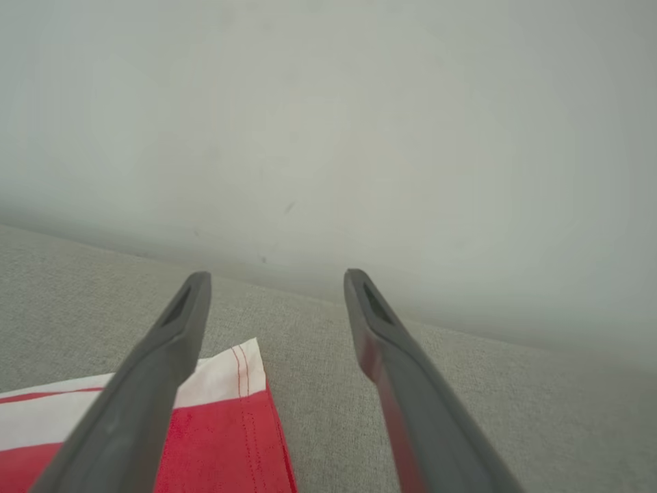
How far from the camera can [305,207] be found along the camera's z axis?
393mm

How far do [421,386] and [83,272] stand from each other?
0.950ft

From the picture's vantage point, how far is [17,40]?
31.0 centimetres

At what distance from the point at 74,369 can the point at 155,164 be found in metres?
0.266

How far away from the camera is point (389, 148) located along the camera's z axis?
34.0cm

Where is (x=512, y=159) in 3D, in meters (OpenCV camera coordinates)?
(0.166, -0.078, 0.330)

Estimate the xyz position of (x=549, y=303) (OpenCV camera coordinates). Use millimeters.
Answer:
(259, 68, 417)

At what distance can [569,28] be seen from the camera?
265 mm

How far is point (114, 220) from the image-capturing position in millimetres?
433

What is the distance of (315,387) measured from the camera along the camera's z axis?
0.202 m

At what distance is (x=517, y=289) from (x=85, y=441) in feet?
1.466

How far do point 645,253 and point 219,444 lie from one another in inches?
17.49

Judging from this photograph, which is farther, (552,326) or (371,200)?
(552,326)

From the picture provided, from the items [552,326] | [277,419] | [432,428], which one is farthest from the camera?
[552,326]

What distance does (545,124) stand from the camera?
0.308 metres

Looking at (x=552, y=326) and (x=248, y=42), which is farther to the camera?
(x=552, y=326)

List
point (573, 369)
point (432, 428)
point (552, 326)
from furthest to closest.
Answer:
1. point (552, 326)
2. point (573, 369)
3. point (432, 428)

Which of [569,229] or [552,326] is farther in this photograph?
[552,326]

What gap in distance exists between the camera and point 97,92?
1.104ft

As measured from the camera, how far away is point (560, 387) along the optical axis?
0.733 feet

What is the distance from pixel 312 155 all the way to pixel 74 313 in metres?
0.257

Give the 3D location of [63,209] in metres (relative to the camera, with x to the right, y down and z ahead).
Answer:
(-0.376, -0.055, 0.438)

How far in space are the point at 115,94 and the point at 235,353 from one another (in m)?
0.307
